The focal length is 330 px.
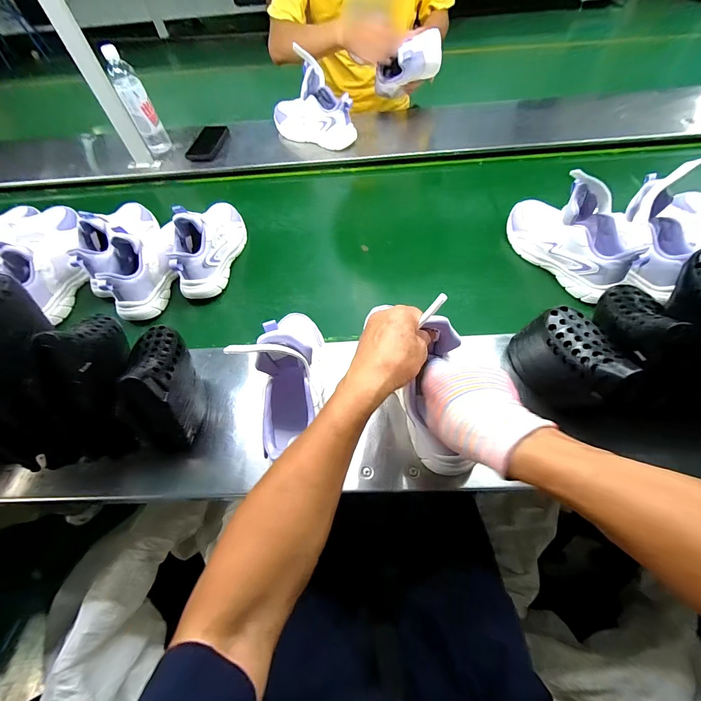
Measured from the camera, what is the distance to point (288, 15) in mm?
858

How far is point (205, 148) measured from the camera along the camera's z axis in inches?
35.64

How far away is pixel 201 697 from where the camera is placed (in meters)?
0.200

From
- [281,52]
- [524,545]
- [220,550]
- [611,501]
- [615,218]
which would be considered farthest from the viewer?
[281,52]

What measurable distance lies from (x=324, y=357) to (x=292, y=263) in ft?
0.950

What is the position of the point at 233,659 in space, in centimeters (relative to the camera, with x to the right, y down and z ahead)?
(-7.8, 20.5, 21.8)

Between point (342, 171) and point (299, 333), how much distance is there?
588 mm

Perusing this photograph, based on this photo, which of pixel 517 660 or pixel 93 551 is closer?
pixel 517 660

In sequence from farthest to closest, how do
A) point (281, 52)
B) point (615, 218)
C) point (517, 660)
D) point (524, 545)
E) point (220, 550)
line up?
point (281, 52) → point (524, 545) → point (615, 218) → point (517, 660) → point (220, 550)

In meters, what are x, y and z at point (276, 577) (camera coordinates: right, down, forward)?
(-0.055, 0.169, 0.245)

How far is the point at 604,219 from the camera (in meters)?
0.568

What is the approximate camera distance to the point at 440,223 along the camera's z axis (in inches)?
28.63

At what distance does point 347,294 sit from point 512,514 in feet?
2.289

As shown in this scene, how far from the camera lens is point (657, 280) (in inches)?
22.02

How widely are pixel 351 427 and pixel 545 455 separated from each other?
153mm

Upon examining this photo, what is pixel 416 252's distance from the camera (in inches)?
27.38

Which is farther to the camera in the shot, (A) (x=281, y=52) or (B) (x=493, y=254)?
(A) (x=281, y=52)

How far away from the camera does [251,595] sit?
0.772ft

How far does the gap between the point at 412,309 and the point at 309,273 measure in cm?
36.1

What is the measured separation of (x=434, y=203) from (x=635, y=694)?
1119 millimetres

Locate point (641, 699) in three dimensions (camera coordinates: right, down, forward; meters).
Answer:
(0.595, 0.712, 0.670)

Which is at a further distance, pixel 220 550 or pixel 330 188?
pixel 330 188

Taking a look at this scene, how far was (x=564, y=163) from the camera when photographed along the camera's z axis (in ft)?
2.698
